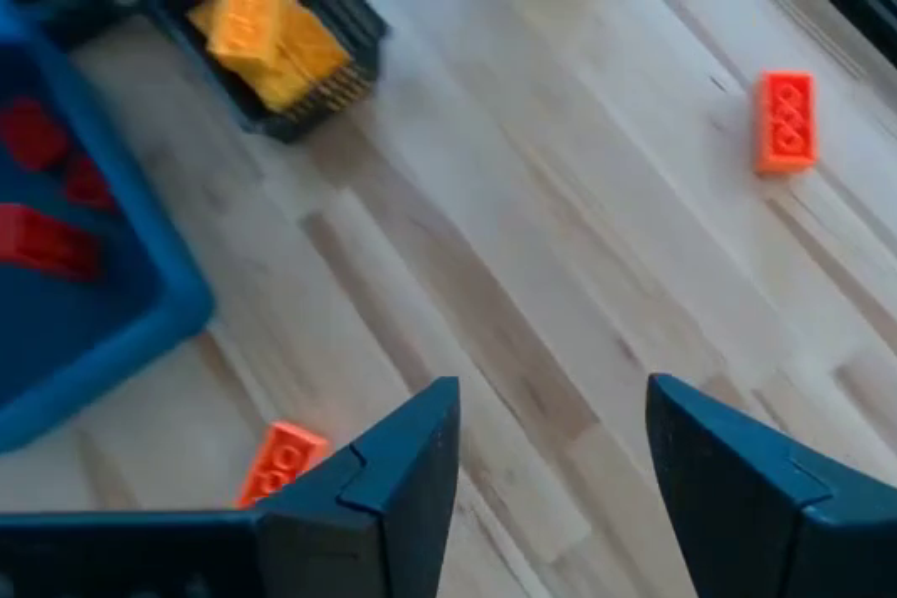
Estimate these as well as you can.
After a horizontal flip of the picture, which one should I tell a viewer is the leftmost, the orange-red block at pixel (24, 237) or the orange block at pixel (786, 150)?

The orange block.

Switching this landscape shot to portrait by rotating it 90 degrees to the left, is the orange-red block at pixel (24, 237) above or below the orange block at pixel (786, 150)?

Below.

Suppose the picture were reflected as in a mirror. Where would the yellow block at pixel (252, 31) sit relative to the gripper, left or right?

Right.

To approach the yellow block at pixel (252, 31) from its side facing toward the gripper, should you come in from the left or right, in the camera's view?

Right.

